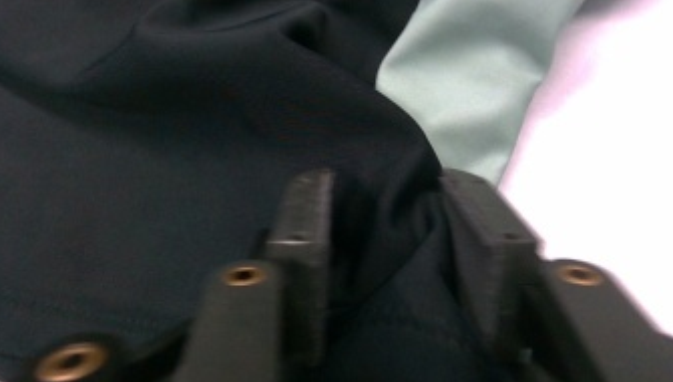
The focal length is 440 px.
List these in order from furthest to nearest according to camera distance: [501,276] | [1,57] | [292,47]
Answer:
[1,57]
[292,47]
[501,276]

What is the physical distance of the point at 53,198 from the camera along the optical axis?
115 millimetres

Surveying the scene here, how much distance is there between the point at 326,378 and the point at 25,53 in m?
0.149

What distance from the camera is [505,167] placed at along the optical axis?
0.111 metres

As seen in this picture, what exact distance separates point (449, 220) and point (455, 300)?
0.016 meters

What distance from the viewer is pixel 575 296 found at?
61 millimetres

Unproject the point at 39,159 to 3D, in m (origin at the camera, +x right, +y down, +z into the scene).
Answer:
(-0.085, -0.009, 0.127)

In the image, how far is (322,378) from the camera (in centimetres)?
8.1

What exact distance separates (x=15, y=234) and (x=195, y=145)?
0.048 meters

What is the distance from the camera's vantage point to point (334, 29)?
12.4 centimetres

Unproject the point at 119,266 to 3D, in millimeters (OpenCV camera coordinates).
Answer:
(-48, 17, 99)

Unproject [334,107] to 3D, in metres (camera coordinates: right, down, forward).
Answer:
(0.000, -0.020, 0.104)

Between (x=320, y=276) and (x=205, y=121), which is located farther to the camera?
(x=205, y=121)

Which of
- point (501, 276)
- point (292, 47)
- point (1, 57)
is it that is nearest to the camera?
point (501, 276)

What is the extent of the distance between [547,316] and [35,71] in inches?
6.36

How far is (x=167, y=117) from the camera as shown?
0.398 feet

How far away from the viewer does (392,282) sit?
85 mm

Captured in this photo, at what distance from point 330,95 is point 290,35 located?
0.079ft

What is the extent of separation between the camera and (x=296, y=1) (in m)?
0.134

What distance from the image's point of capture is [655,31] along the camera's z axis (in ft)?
0.460

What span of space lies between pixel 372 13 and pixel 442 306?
0.086m

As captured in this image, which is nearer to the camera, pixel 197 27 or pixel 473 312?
pixel 473 312

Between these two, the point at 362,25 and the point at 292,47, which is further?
the point at 362,25
